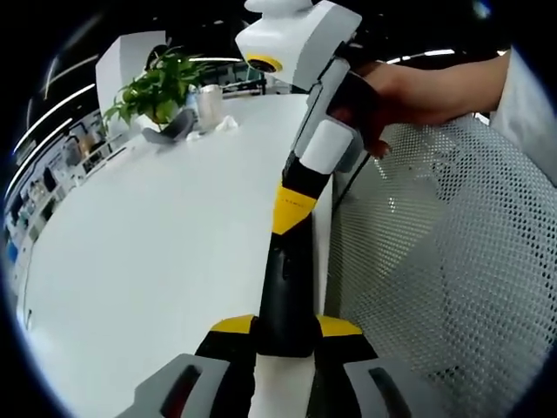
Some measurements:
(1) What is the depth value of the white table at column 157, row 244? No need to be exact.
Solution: about 17 cm
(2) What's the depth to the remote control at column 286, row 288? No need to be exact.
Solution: about 12 cm
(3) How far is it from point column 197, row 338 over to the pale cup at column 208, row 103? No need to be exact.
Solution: about 55 cm
